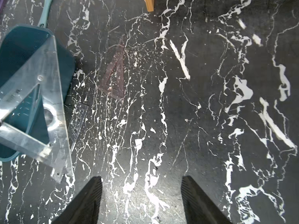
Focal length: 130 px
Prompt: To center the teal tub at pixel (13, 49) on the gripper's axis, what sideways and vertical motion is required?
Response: Left: 32.3 centimetres, then up: 6.3 centimetres

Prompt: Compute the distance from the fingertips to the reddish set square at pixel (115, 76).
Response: 22.5 centimetres

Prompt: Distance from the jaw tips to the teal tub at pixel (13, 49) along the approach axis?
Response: 28.7 centimetres

